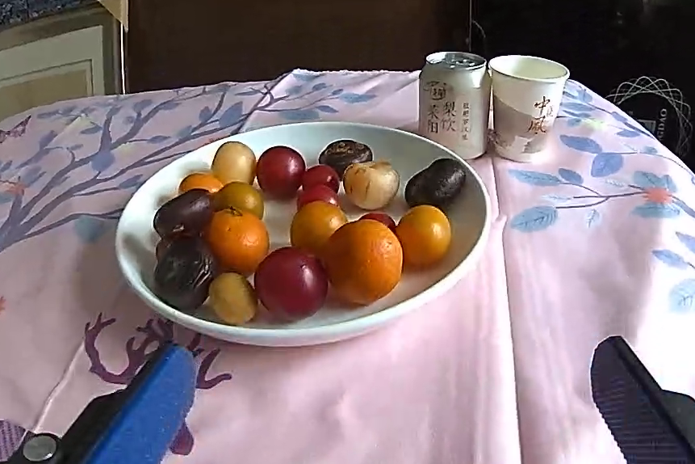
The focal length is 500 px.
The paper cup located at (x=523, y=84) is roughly 59 mm across.
